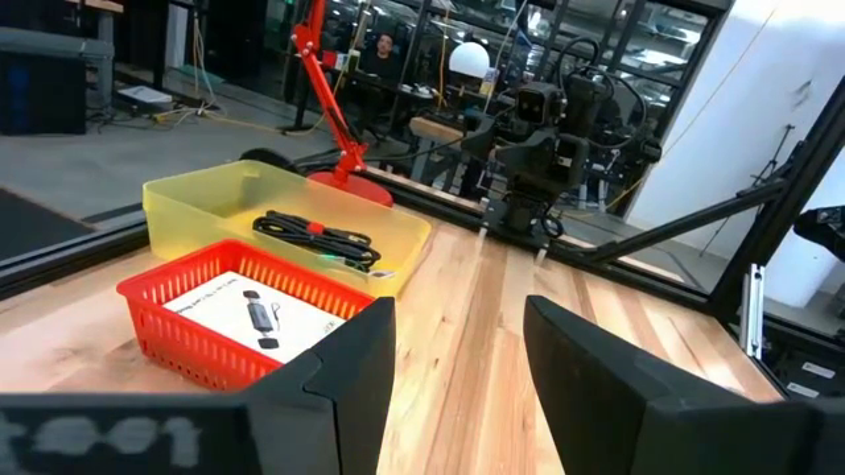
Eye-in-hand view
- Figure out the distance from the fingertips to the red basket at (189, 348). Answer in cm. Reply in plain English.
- Straight-line range from the fingertips to the red basket: 23.7 cm.
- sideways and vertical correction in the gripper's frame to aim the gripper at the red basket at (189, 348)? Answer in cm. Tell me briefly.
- Move 16.3 cm to the left and 10.3 cm down.
